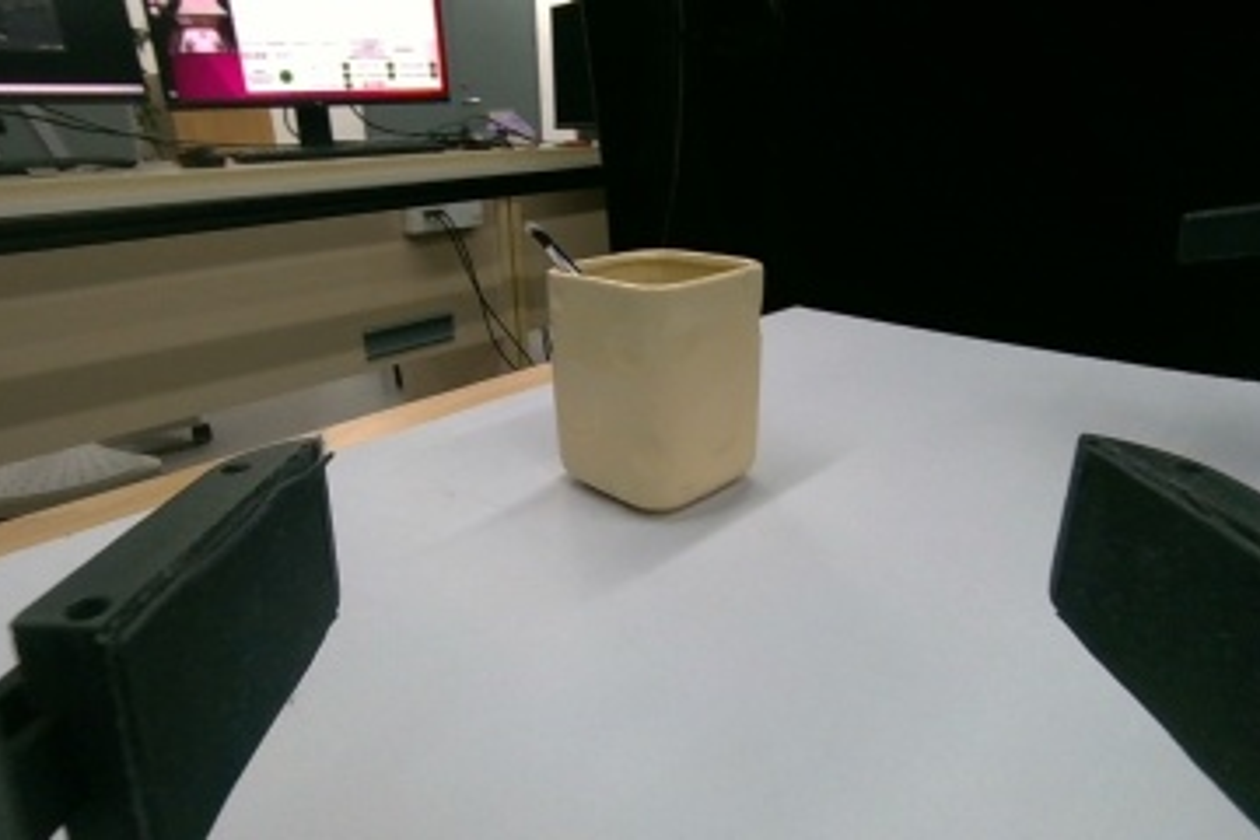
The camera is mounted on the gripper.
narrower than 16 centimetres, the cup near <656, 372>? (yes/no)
yes
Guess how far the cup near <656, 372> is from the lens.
about 32.6 centimetres
